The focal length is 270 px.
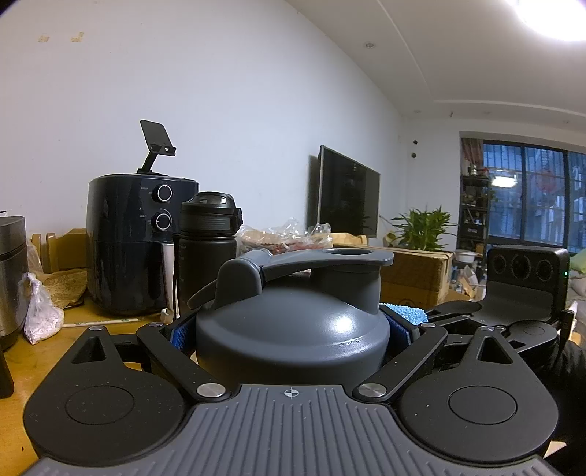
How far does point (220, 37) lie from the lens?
3.128 ft

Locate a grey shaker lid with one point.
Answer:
[293,326]

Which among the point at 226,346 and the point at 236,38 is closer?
the point at 226,346

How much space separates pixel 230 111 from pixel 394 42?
4.916 feet

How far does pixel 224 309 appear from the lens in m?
0.099

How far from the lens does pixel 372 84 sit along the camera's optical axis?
2.178 metres

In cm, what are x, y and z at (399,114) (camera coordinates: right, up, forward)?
(128.8, 156.8, 278.8)

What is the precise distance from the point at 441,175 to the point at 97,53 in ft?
10.976

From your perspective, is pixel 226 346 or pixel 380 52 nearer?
pixel 226 346

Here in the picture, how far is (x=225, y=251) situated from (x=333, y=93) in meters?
1.796

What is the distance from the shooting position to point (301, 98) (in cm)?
144.7

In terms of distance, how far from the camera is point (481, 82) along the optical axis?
68.99 inches

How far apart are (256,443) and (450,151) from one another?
3512 mm

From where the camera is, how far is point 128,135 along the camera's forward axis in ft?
2.529

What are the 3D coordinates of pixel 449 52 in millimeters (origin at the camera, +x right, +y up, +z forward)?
(1274, 1557, 1483)

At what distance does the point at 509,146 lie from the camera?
8.120 ft

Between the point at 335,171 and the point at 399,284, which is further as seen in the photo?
the point at 335,171

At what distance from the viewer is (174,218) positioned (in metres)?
0.520
